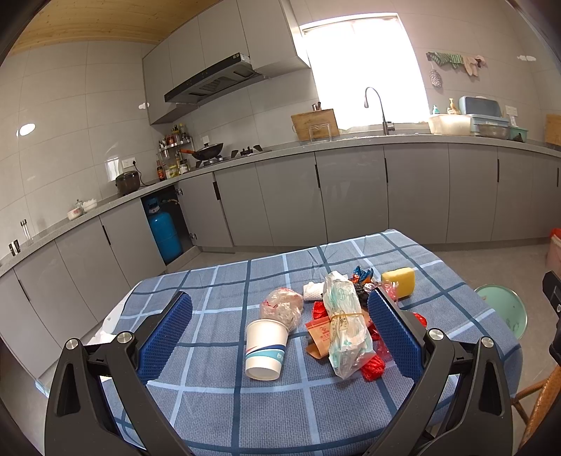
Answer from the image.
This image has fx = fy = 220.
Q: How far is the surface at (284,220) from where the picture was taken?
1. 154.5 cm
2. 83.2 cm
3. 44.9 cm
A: 1
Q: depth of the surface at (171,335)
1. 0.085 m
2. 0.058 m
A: 1
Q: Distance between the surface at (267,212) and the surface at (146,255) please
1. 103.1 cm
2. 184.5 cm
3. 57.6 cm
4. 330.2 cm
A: 1
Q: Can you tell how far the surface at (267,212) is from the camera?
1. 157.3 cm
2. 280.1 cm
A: 1
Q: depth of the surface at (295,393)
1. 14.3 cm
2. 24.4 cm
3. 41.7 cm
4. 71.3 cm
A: 2
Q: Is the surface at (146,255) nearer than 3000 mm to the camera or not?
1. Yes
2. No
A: 1
